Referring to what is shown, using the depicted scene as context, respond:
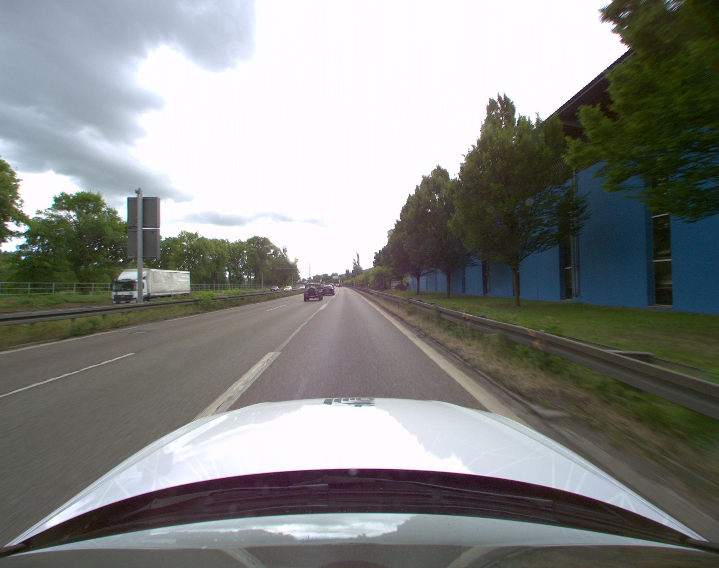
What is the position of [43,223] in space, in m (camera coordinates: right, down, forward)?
(-31.64, -5.99, 29.53)

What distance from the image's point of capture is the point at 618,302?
18.5 m

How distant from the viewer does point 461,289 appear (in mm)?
43024

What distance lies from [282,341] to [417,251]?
78.7 feet

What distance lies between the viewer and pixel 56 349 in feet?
25.1

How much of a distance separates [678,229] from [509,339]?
1570 cm

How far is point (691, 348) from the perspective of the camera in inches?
269

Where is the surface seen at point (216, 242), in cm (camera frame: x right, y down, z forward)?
(-3057, -875, 6457)

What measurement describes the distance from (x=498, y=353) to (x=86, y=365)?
796 cm

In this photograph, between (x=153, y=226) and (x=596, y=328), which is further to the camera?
(x=153, y=226)

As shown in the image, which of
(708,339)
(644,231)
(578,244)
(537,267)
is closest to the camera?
(708,339)

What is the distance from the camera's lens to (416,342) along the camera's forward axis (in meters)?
7.98

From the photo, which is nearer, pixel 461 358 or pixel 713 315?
pixel 461 358

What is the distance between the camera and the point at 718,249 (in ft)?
44.7

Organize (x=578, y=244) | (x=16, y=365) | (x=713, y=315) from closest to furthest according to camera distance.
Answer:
(x=16, y=365), (x=713, y=315), (x=578, y=244)

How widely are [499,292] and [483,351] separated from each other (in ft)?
94.2

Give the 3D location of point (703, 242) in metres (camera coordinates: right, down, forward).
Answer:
(14.72, -1.76, 14.15)

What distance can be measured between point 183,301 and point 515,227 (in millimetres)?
20337

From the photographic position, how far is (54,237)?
29869mm

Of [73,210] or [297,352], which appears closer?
[297,352]

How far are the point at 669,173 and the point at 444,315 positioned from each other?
7273 millimetres

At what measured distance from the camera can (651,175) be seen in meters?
8.43

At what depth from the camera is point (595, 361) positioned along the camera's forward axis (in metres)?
3.81
